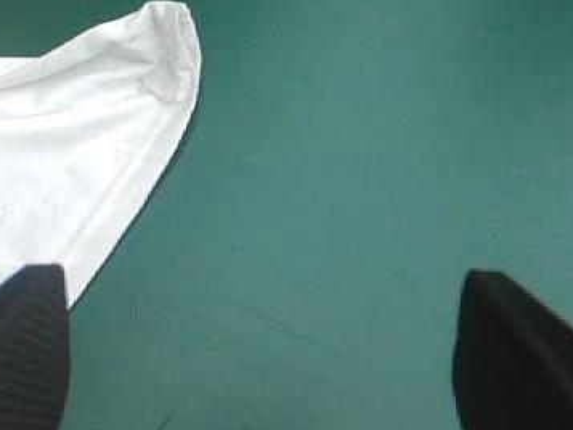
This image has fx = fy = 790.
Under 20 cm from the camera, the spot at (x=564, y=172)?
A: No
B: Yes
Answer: A
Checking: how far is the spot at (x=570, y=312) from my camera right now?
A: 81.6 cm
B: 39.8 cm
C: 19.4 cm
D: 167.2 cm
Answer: B
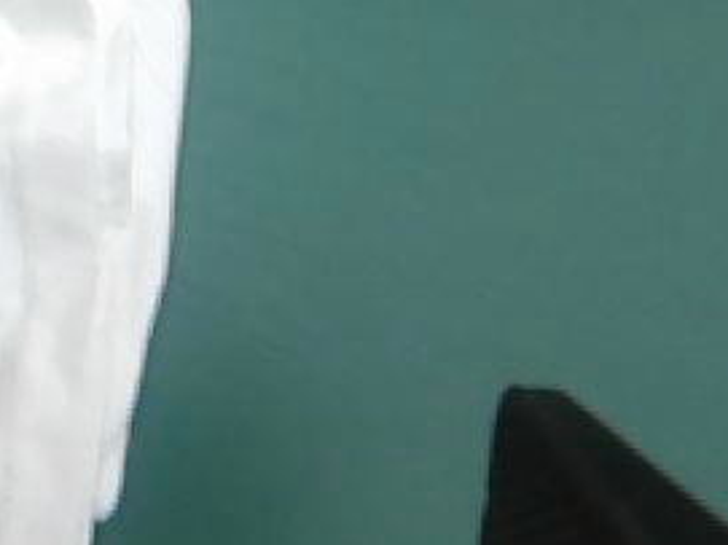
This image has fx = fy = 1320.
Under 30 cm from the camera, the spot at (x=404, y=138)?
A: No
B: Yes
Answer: A
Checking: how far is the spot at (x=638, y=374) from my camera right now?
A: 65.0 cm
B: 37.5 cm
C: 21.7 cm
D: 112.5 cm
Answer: B
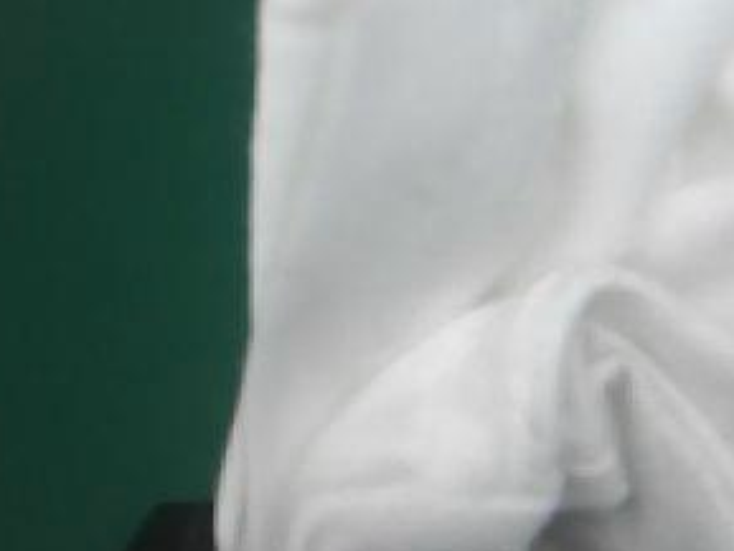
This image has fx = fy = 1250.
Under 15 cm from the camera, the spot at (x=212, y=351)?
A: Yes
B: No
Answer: B
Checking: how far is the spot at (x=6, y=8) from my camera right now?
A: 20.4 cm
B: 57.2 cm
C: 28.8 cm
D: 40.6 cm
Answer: D
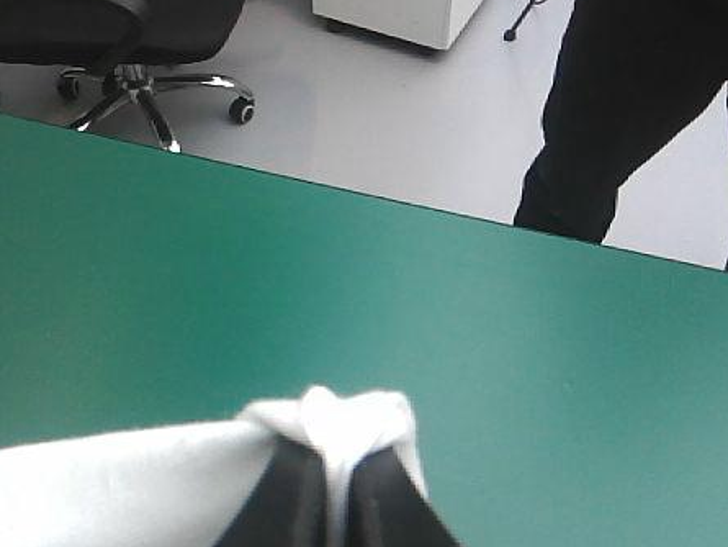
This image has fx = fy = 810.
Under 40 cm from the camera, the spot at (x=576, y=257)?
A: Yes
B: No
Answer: B
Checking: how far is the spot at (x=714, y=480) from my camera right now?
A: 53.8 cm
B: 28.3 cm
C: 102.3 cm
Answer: A
